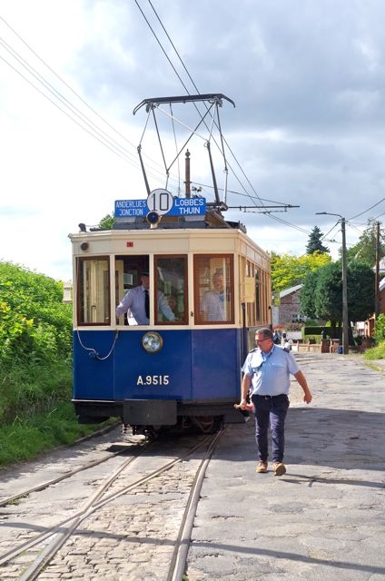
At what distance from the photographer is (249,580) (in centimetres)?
484

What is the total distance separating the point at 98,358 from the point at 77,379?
434 millimetres

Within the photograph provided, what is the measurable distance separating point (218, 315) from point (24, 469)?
3183 mm

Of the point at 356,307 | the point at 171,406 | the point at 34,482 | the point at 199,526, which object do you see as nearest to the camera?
the point at 199,526

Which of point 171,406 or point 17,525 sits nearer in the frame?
point 17,525

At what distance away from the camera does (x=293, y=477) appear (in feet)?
26.4

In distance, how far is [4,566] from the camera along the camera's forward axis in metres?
5.20

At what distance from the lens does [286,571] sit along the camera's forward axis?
197 inches

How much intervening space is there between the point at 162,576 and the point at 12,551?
1.22 meters

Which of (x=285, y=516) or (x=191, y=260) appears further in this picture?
(x=191, y=260)

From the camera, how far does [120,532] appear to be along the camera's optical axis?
5.98m

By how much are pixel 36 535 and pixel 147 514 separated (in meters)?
1.03

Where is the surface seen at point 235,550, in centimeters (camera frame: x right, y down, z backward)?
(30, 182, -543)

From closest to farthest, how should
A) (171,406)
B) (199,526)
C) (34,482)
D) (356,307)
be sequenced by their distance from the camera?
(199,526)
(34,482)
(171,406)
(356,307)

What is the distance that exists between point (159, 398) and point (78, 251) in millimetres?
2315

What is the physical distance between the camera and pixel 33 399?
471 inches

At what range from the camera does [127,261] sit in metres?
10.6

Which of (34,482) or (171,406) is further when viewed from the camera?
(171,406)

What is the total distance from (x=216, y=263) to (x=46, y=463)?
3377mm

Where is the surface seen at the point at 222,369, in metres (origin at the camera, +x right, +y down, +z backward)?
(0.40, 1.03, -10.21)

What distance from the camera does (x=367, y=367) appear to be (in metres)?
32.2

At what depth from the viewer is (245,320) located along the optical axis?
10930mm

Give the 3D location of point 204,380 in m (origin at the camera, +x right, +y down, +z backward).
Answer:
(0.16, 1.18, -10.13)
